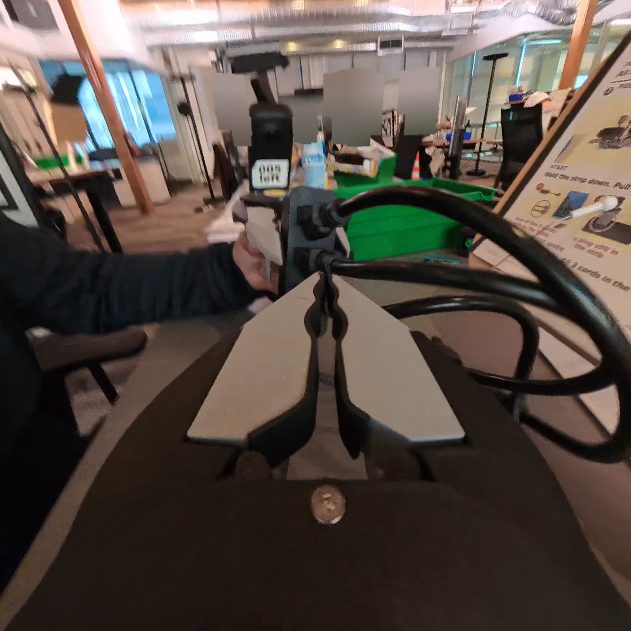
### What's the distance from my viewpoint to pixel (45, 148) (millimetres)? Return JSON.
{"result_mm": 4266}

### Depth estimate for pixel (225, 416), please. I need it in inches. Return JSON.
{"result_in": 3}

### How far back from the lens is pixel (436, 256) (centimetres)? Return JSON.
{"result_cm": 54}

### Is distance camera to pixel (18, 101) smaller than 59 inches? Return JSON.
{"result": false}

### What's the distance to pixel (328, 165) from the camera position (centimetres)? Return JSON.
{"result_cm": 109}

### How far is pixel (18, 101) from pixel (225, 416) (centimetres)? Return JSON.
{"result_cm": 569}

